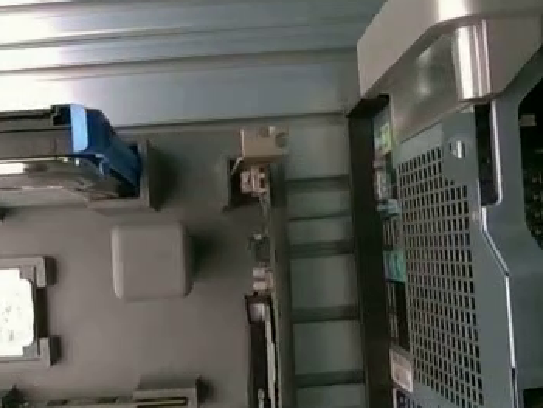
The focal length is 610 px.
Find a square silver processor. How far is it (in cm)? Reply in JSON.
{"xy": [0, 292], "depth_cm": 34.9}
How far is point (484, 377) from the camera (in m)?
0.230
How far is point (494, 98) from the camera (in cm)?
21.9
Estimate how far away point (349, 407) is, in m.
0.373
